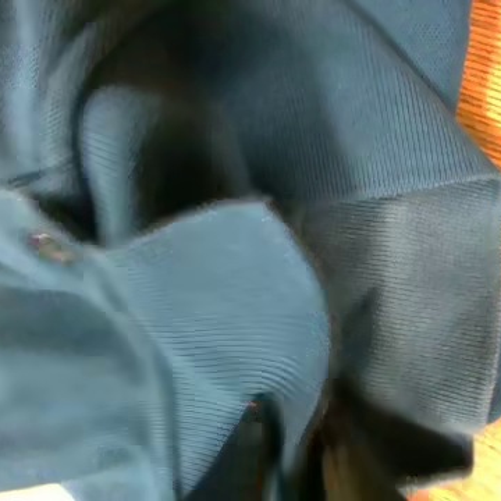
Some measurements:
For the gripper to line up with the dark garment near column 196, row 167, what vertical move in the gripper's frame is needed, in centimetres? Answer in a sentence.
Answer:
In the eye-in-hand camera, the up/down gap between the gripper's aim and the dark garment near column 196, row 167 is 3.8 centimeters up.
Give the along-axis distance from the fingertip plane to the dark garment near column 196, row 167. I need it in centimetres. Answer in a sentence.
Answer:
Projected onto the approach axis, the distance from the fingertips to the dark garment near column 196, row 167 comes to 5.8 centimeters.
Does the dark garment near column 196, row 167 sit on the left-hand side of the gripper in this picture? Write 1 for yes and 0 for no.
Answer:
1
